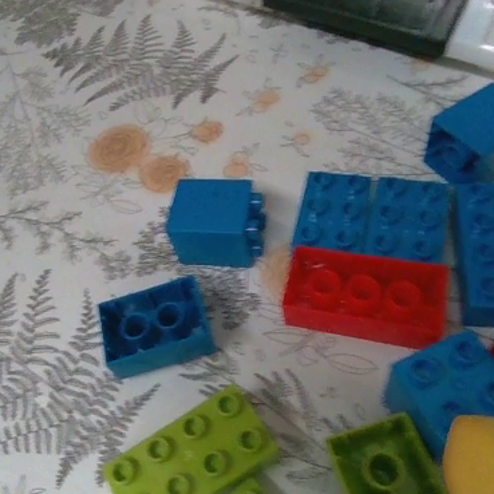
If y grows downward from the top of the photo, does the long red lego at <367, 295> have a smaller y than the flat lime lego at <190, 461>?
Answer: Yes
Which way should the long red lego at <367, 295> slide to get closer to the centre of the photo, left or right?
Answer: Left
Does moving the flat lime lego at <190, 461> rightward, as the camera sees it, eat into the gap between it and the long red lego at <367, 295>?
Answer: Yes
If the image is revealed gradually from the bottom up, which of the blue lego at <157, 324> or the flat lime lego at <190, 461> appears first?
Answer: The flat lime lego
